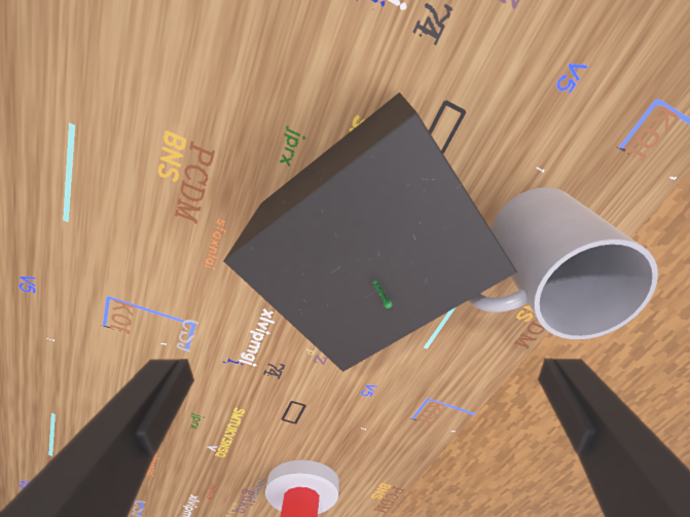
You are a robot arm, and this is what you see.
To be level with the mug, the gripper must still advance 174 millimetres.
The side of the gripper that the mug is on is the right.
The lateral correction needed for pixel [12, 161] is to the left.
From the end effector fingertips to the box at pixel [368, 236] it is 120 millimetres.
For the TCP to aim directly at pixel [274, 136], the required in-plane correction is 66 millimetres to the left and 18 millimetres up.
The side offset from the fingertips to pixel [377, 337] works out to 7 millimetres to the right.
